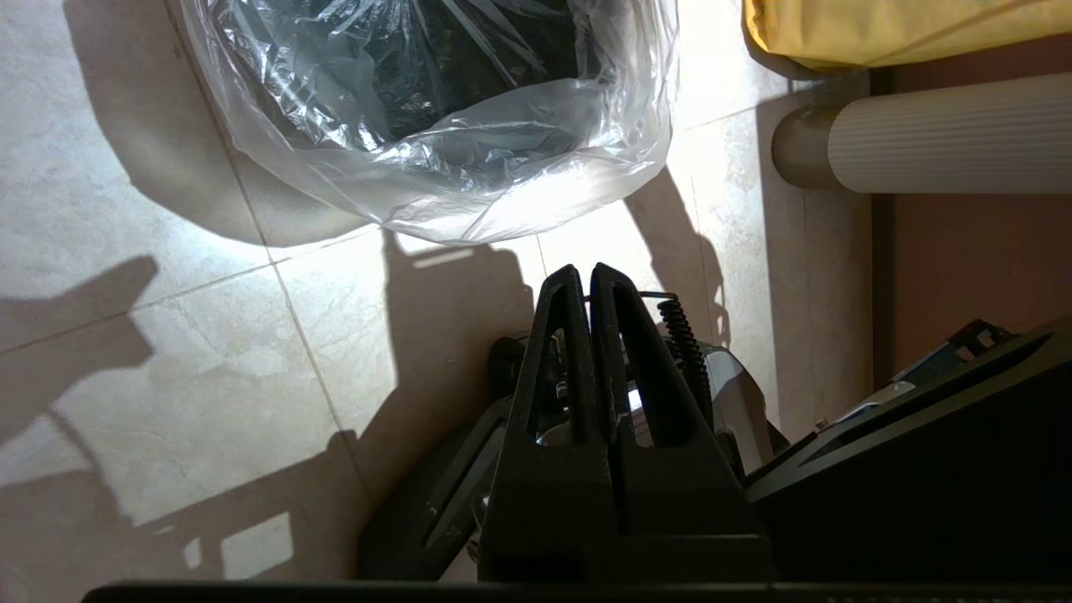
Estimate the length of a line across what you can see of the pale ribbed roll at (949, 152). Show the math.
True span ≈ 14.4 cm
Endpoints: (949, 88), (949, 192)
Span in the image = 192 - 88 = 104 px
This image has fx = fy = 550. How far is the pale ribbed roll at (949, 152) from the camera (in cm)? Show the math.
Distance = focal length · true span / span in the image = 550 · 14.4 / 104 = 76.2 cm
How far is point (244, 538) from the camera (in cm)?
55.7
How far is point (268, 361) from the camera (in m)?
0.544
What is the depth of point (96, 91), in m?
0.437
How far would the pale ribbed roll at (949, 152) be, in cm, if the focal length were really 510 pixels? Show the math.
Distance = focal length · true span / span in the image = 510 · 14.4 / 104 = 70.6 cm
